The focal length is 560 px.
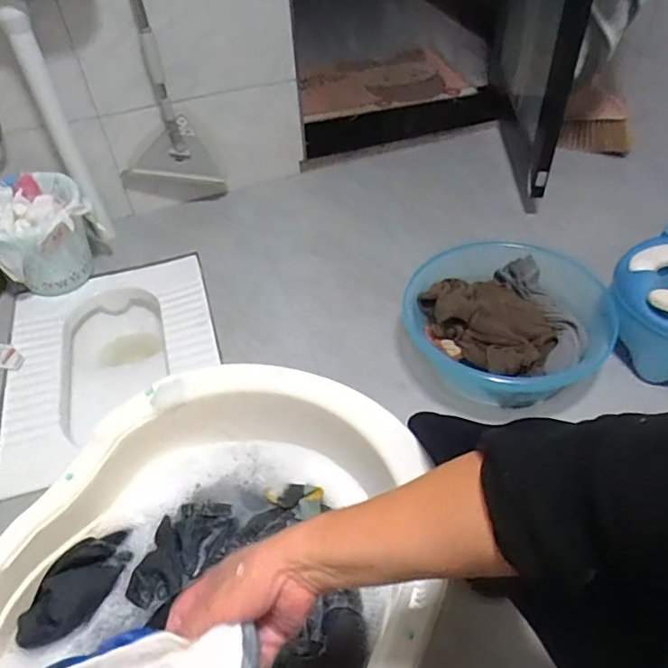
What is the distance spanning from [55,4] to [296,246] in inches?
27.77

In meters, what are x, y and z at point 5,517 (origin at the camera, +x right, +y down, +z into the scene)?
(-0.564, 0.316, 0.966)

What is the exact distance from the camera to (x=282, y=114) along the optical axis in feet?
5.032

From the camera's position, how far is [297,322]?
1.204 metres

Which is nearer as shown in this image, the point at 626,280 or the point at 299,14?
the point at 626,280

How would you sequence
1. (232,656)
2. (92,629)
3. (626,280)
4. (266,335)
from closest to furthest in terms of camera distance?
(232,656) < (92,629) < (626,280) < (266,335)

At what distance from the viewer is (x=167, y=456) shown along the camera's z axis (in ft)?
2.769

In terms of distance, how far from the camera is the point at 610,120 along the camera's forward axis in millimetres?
1540

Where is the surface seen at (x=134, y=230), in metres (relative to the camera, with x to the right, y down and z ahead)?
(-0.512, -0.266, 1.445)

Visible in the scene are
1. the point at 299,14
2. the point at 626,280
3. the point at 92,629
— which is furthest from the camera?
the point at 299,14

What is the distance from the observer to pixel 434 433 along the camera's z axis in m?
0.704

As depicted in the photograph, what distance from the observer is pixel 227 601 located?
1.365 feet

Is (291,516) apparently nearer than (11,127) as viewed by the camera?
Yes

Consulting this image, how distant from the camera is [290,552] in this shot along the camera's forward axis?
42.1 centimetres

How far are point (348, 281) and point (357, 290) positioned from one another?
0.125ft

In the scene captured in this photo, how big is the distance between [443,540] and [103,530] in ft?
1.881

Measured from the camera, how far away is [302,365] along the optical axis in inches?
45.87

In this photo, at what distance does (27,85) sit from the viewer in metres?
1.208

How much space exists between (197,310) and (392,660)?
2.889 feet

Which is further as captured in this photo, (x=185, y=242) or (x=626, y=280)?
(x=185, y=242)

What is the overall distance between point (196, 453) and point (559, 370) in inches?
24.04

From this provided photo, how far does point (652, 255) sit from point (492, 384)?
0.414 meters

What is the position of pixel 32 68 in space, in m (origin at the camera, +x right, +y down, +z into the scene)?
(-0.639, -0.565, 1.193)
